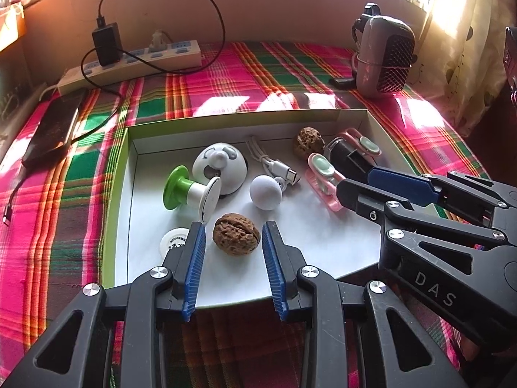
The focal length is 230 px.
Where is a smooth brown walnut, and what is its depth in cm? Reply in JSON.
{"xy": [236, 238], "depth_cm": 13.1}
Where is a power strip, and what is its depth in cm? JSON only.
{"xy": [179, 59], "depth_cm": 31.9}
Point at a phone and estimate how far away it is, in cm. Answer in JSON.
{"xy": [53, 130], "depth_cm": 22.0}
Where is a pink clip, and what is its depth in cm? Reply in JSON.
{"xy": [321, 180], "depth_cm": 16.8}
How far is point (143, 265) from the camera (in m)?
0.138
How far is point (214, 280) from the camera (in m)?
0.135
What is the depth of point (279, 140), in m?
0.217
